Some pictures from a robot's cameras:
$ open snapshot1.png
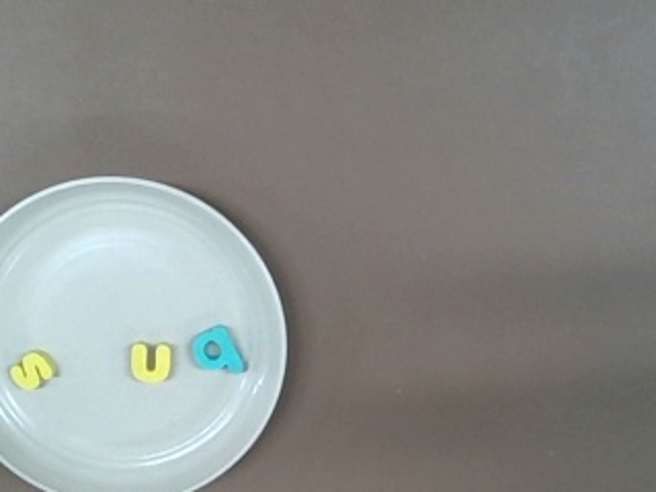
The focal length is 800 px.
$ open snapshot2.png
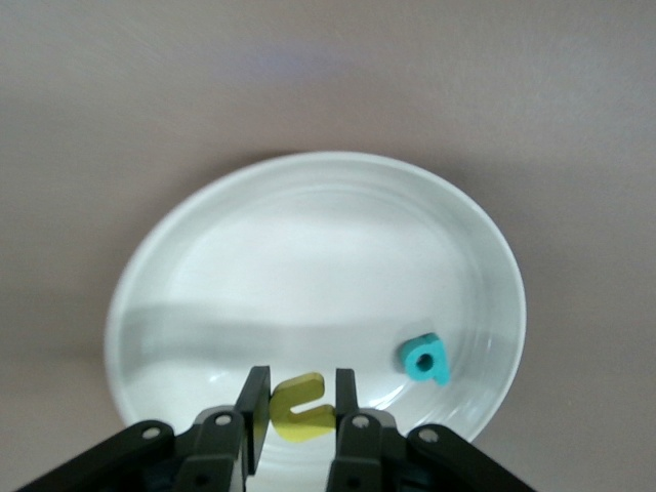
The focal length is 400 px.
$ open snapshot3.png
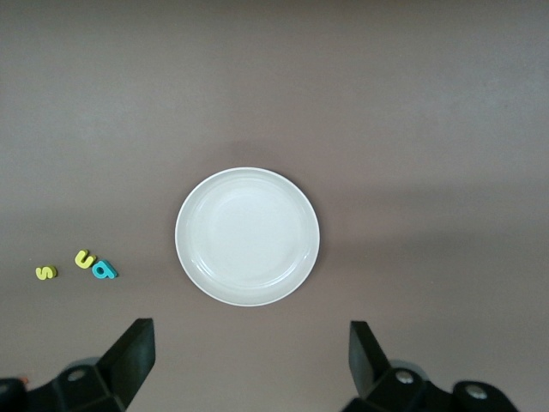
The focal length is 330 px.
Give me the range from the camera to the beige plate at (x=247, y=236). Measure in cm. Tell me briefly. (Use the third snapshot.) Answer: 47.9 centimeters from the camera.
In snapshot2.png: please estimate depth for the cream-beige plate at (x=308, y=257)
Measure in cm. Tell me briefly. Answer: Around 19.4 centimeters.
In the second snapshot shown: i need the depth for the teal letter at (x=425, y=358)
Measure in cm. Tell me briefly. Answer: Around 22.0 centimeters.
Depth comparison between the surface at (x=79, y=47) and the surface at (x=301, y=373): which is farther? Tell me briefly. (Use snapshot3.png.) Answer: Probably the surface at (x=301, y=373).
